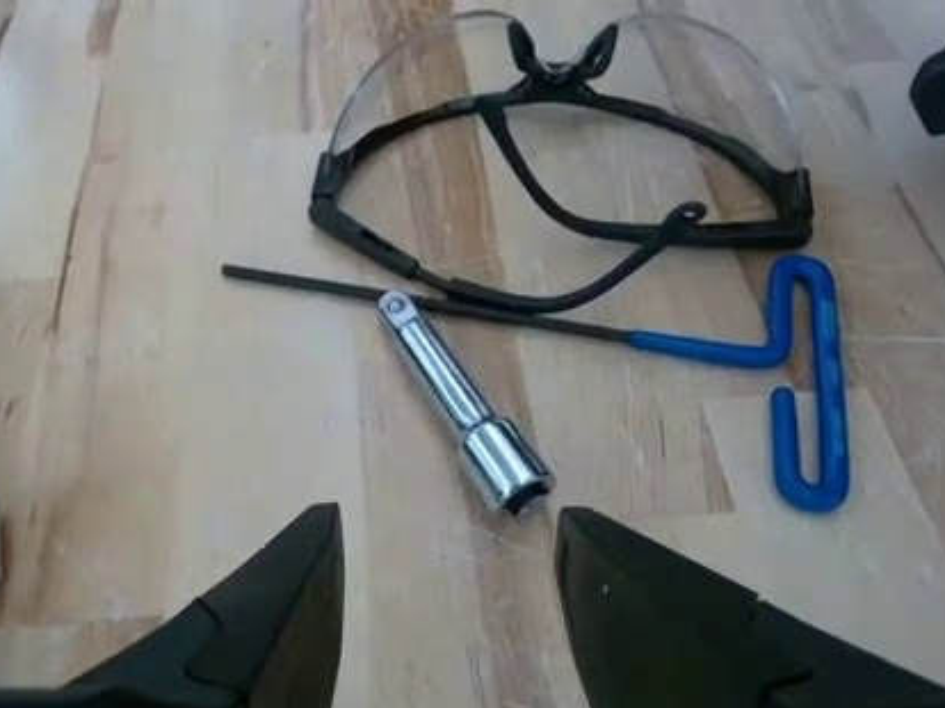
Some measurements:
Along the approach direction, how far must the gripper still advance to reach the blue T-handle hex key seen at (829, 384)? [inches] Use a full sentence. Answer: For the fingertips to be even with the blue T-handle hex key seen at (829, 384), the arm must advance 3.2in.
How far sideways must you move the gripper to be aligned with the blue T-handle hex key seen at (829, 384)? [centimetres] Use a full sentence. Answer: For the fingers to line up with the blue T-handle hex key seen at (829, 384), the hand should shift 10.3cm right.
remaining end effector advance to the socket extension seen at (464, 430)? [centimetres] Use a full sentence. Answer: Along the gripper's pointing direction, the socket extension seen at (464, 430) lies ahead of the fingertips by 7.3cm.
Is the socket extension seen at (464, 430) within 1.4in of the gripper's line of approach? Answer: yep
